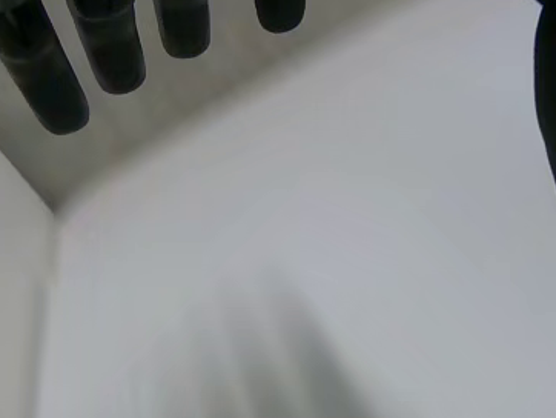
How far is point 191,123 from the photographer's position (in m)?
0.684

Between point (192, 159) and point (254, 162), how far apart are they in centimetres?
9.4

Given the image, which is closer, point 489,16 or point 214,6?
point 489,16

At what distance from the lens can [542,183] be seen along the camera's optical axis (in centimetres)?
35.0

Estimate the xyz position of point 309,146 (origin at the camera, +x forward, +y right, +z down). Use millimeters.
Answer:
(506, 26, -51)

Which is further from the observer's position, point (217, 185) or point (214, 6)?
point (214, 6)

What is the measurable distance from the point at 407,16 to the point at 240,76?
7.51 inches

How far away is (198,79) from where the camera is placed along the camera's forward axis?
682mm

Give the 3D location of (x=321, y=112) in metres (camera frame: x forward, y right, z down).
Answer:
(0.545, 0.039, -0.084)

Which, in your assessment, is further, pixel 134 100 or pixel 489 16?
pixel 134 100

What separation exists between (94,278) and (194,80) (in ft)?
0.872

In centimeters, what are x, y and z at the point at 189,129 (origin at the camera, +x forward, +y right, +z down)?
(67.0, -9.5, -8.5)

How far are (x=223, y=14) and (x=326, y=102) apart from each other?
0.592ft

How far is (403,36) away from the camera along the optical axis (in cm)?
59.9

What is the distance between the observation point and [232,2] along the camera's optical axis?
659mm

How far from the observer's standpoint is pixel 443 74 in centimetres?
48.9

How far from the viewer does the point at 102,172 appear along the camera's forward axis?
0.691 m

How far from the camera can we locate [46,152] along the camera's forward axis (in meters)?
0.670

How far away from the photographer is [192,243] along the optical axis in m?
0.483

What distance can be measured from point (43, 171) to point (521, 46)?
0.497 meters

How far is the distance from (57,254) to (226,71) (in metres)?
0.269
